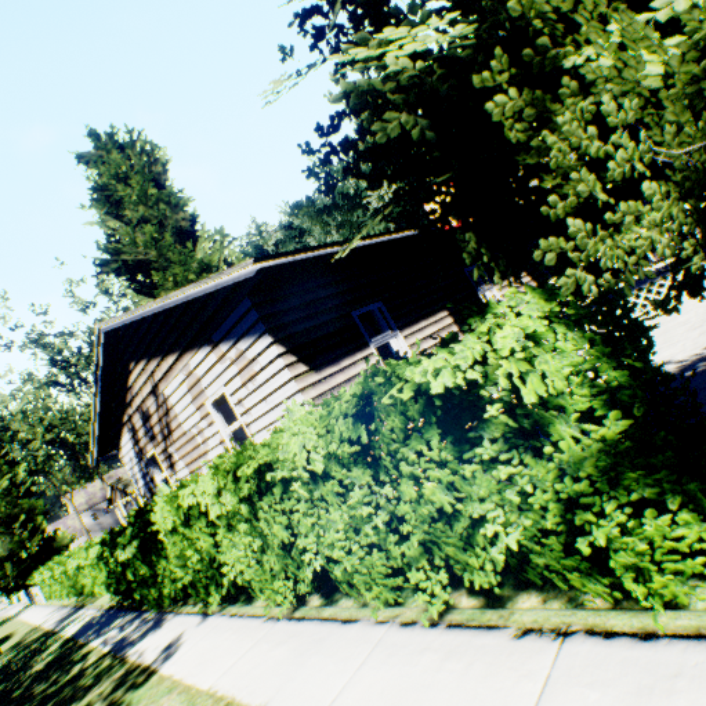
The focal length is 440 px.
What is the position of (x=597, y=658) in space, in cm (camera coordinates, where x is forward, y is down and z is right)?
(281, 186, 147)

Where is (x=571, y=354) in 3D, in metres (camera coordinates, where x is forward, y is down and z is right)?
(2.88, 0.01, 1.37)

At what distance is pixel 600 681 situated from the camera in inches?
105

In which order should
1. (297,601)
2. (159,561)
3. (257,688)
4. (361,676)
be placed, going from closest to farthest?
(361,676), (257,688), (297,601), (159,561)

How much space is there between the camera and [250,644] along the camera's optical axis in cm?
559

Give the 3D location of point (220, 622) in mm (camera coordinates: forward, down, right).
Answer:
(6963, 4264, -2124)

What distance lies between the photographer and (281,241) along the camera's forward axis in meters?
71.5

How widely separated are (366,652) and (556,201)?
13.8 feet

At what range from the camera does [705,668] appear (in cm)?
243

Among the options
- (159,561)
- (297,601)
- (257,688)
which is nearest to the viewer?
(257,688)

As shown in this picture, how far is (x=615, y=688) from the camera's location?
2568 mm

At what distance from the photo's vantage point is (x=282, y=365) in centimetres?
740

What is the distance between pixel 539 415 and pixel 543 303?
0.74 m

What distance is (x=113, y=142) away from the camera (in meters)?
22.1

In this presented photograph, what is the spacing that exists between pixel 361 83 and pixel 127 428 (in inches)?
530

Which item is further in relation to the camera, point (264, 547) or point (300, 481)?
point (264, 547)

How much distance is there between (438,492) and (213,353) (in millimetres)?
6241

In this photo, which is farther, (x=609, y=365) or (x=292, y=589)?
(x=292, y=589)

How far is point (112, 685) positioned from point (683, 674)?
7829 mm

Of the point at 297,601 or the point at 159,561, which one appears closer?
the point at 297,601

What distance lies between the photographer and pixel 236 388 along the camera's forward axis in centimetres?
853

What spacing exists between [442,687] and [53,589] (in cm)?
3054

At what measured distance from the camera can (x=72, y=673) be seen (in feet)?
28.5
